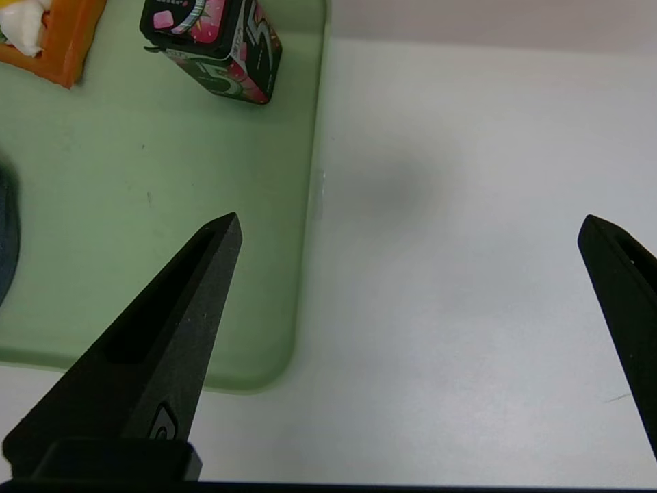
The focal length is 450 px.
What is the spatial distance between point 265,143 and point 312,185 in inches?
1.66

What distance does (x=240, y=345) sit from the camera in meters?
0.29

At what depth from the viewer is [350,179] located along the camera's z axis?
286 millimetres

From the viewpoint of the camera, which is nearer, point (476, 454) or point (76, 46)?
point (476, 454)

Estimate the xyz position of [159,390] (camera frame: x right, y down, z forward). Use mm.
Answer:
(-29, 25, 80)

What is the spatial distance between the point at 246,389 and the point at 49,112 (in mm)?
225

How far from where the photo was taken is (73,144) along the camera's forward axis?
0.31 metres

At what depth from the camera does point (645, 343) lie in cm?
8.8

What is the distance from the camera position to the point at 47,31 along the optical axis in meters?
0.27

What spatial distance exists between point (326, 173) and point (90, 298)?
17.3cm

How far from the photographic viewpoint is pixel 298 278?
11.19 inches

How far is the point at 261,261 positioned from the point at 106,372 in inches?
8.28

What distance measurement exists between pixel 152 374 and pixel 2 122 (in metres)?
0.32

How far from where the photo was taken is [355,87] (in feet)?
0.96

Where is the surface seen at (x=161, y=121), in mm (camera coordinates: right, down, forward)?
(-109, -82, 304)

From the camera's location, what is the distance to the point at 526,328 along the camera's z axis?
10.40 inches

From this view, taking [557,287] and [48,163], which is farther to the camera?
[48,163]

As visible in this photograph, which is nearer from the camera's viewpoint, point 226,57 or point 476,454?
point 226,57

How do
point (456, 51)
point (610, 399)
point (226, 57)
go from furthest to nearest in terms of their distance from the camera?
point (456, 51)
point (610, 399)
point (226, 57)

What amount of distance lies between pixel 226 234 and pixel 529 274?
212 mm

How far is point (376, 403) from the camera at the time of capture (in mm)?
273

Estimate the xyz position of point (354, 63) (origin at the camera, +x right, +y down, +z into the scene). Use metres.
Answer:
(0.017, -0.120, 0.293)

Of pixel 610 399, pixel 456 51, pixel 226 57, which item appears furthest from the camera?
pixel 456 51
